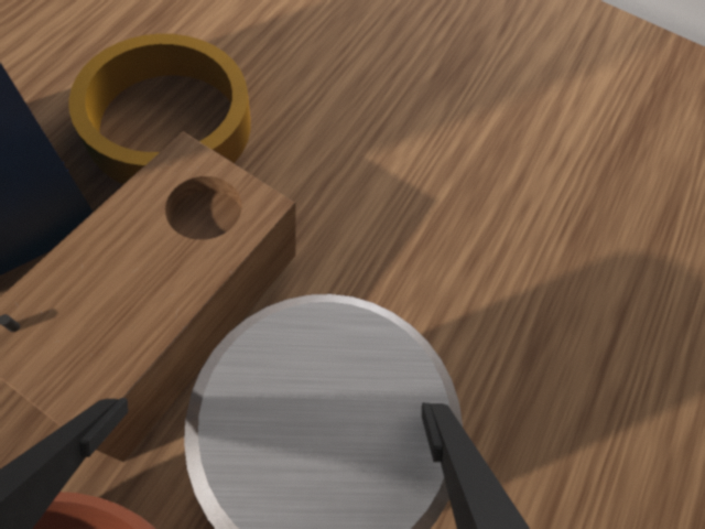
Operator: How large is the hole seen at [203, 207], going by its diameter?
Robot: About 3 centimetres.
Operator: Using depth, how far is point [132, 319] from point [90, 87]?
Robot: About 15 centimetres.
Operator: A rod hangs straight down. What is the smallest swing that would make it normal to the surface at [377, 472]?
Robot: About 0°.
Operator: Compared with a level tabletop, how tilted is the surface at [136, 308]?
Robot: About 0°.
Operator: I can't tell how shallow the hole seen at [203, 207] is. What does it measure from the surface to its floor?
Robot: About 1 centimetre.
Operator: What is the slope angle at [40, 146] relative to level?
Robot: About 90°.
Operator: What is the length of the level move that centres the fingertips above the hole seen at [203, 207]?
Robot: About 10 centimetres.
